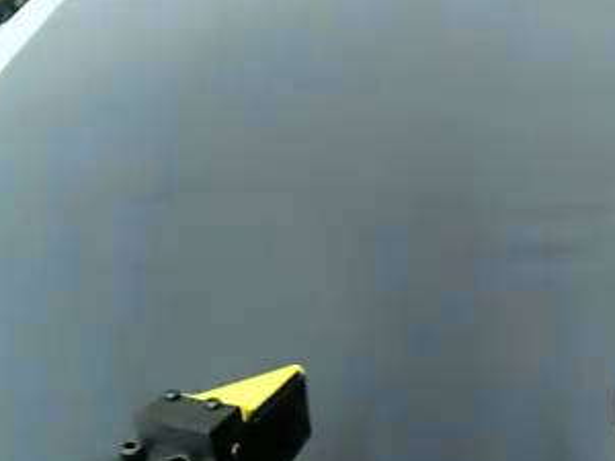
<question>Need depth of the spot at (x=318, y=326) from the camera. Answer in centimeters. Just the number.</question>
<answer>24</answer>
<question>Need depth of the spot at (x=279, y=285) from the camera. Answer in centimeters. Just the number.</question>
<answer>26</answer>
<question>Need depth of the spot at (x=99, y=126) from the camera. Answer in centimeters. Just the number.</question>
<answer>38</answer>
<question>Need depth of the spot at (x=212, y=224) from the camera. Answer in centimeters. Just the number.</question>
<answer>29</answer>
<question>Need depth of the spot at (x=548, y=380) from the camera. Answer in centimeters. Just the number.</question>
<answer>19</answer>
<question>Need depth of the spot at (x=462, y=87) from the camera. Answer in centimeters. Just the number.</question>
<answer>31</answer>
